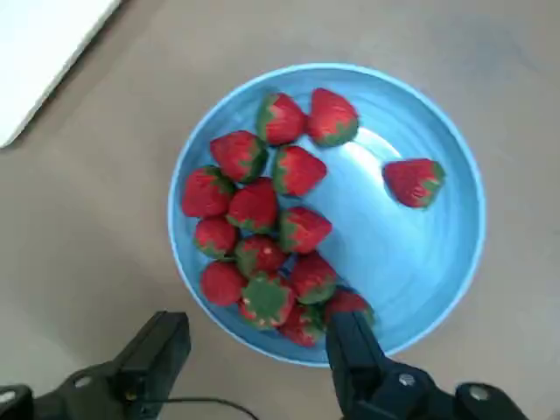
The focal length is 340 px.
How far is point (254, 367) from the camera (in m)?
0.272
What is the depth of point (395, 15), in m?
0.203
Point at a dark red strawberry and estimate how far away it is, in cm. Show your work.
Pixel: (415, 179)
Edge pixels: (386, 182), (443, 182)
Span in the image = 443 - 386 = 57 px
True span ≈ 3.3 cm
Distance = focal length · true span / span in the image = 340 · 3.3 / 57 = 19.7 cm
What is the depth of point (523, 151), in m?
0.212
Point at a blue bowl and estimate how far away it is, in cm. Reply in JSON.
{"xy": [409, 260], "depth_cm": 23.1}
